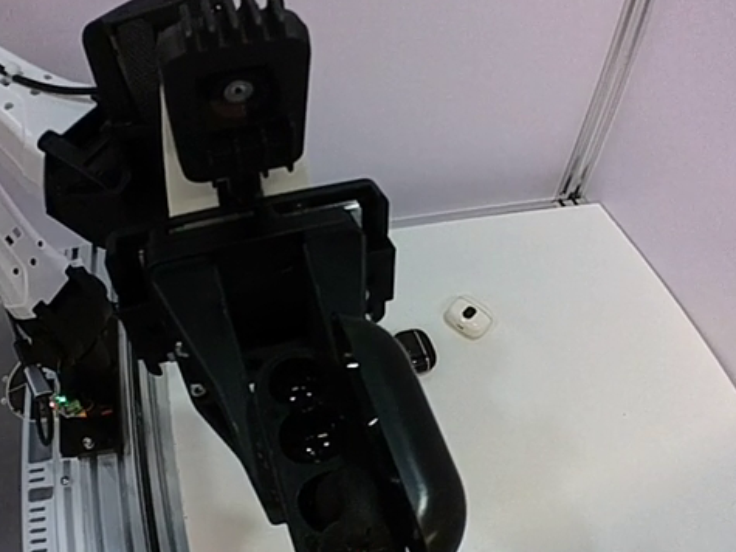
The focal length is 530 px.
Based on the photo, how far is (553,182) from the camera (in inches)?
34.58

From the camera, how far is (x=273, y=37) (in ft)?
0.362

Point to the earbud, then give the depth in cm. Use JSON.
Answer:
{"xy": [357, 509], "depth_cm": 10.0}

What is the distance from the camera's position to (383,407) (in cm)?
10.5

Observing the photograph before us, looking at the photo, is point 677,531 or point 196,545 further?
point 677,531

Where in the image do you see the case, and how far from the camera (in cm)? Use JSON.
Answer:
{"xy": [306, 424], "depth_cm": 12.2}

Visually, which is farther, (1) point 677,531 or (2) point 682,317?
(2) point 682,317

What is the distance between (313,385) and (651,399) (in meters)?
0.587

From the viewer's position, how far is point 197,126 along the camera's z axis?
0.126 meters

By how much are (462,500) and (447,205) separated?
765mm

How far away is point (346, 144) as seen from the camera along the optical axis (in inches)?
27.24

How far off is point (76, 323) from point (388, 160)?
0.469 meters

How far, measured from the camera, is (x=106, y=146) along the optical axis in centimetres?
25.3

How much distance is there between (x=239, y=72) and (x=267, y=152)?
2.9 cm

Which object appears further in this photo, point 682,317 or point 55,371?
point 682,317

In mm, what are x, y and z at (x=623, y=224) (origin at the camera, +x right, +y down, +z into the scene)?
(415, -87, 789)

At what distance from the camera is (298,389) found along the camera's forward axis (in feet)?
0.426

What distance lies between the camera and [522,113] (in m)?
0.746

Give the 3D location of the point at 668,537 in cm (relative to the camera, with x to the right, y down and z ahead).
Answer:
(32.3, 27.2, 45.2)
